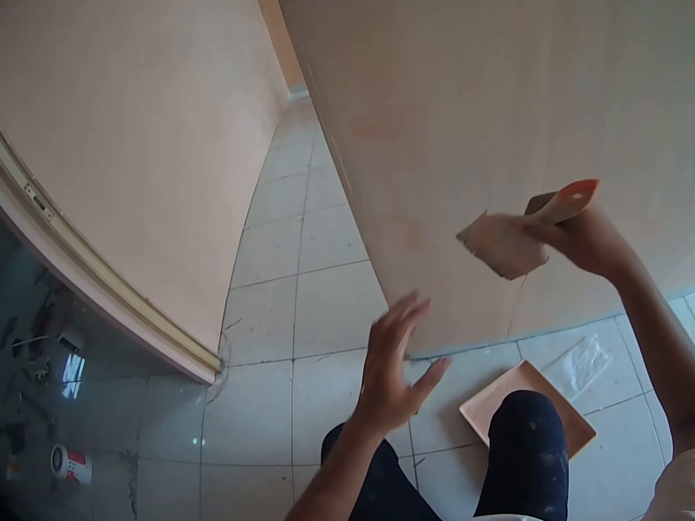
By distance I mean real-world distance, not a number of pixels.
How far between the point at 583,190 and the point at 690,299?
1.25 meters

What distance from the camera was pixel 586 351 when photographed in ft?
2.85

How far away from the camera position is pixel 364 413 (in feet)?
1.23

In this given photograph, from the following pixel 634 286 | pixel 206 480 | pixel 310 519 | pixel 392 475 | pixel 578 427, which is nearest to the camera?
pixel 634 286

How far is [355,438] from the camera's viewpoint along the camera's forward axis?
0.37 metres

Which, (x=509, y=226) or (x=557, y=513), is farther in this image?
(x=557, y=513)

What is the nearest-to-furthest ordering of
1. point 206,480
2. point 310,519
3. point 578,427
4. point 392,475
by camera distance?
point 310,519, point 392,475, point 578,427, point 206,480

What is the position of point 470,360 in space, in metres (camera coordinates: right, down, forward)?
(0.381, 0.311, 0.977)

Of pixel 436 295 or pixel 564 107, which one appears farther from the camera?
pixel 436 295

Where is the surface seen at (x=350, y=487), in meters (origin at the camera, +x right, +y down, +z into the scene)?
(-0.006, 0.297, 0.376)

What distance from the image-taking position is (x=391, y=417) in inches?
14.49

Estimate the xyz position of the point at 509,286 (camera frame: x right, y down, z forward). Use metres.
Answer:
(0.416, 0.063, 0.807)

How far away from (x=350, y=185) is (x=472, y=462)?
781 millimetres

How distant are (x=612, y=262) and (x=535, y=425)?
1.377 feet

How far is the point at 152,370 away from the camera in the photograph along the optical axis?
50.09 inches

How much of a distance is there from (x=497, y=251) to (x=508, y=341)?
72.6 cm

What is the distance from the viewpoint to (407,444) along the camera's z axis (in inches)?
35.28

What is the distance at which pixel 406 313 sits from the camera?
38.8 centimetres

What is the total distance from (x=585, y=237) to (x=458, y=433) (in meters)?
0.77

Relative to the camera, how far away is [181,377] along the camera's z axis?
1247 mm

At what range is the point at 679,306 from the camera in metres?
0.81

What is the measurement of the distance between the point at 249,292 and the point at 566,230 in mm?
1327

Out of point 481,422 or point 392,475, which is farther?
point 481,422
